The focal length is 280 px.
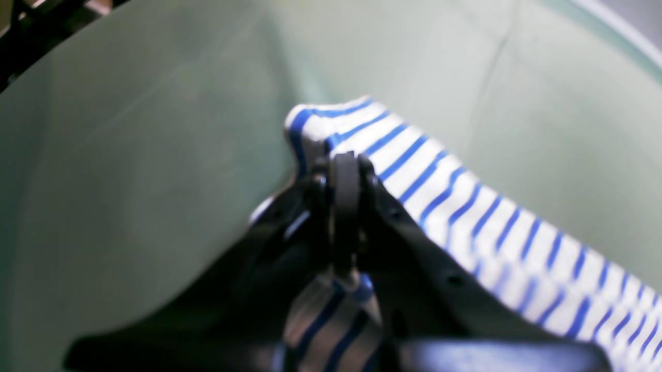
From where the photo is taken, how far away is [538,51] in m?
0.326

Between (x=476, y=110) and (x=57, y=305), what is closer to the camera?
(x=57, y=305)

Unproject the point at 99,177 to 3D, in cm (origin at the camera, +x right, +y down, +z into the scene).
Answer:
(-15.9, -0.7, 18.6)

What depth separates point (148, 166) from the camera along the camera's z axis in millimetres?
194

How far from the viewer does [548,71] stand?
12.25 inches

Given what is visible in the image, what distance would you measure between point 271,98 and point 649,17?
1.890 feet

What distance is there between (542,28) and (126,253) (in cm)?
49.1

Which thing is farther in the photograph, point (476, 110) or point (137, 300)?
point (476, 110)

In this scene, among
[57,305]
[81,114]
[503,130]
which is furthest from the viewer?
[503,130]

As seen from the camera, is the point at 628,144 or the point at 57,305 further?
the point at 628,144

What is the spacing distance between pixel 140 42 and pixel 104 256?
0.618 feet

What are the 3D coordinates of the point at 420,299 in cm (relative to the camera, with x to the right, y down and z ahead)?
(2.0, 2.6, 6.6)

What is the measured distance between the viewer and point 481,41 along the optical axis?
31.8 centimetres

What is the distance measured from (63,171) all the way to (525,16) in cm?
50.3

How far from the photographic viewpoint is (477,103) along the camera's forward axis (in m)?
0.272

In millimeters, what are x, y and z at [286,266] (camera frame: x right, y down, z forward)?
(-14, 23, 82)

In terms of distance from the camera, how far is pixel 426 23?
1.045ft

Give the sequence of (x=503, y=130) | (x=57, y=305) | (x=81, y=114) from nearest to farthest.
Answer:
(x=57, y=305) < (x=81, y=114) < (x=503, y=130)

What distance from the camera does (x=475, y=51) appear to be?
1.010 feet

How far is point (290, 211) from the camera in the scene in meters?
0.087

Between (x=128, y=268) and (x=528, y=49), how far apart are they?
0.435 m

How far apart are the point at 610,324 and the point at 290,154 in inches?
10.14

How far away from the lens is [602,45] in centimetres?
35.3
